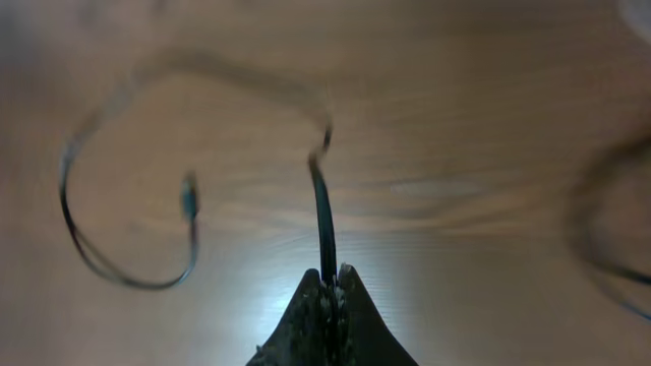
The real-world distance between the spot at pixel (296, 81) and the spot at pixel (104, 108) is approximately 23.4 cm.
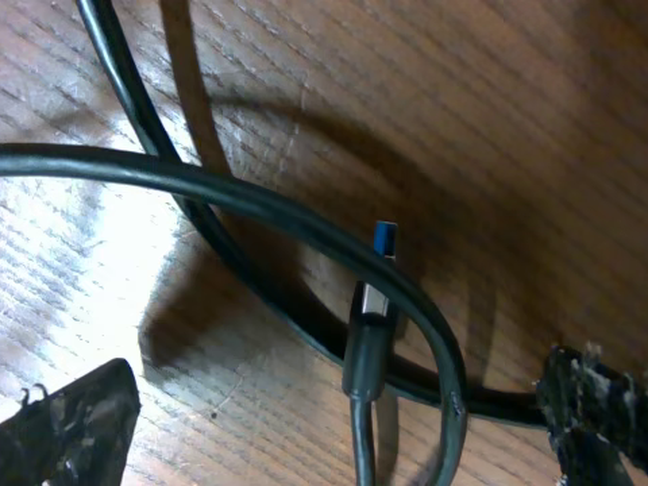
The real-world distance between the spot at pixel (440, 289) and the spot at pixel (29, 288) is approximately 8.9 cm.
